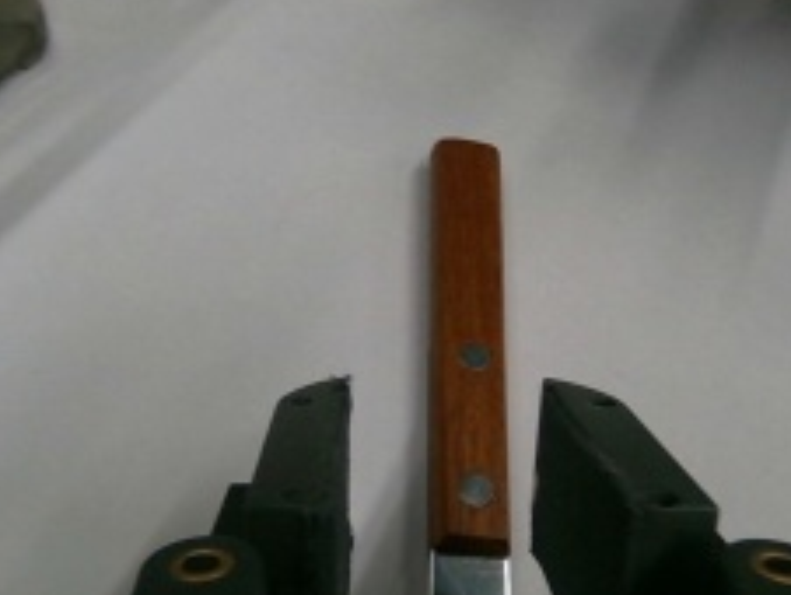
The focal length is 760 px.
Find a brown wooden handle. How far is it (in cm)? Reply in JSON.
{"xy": [467, 526], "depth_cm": 12.2}
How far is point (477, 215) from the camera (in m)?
0.159
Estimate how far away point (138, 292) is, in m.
0.149
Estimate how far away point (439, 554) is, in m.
0.123
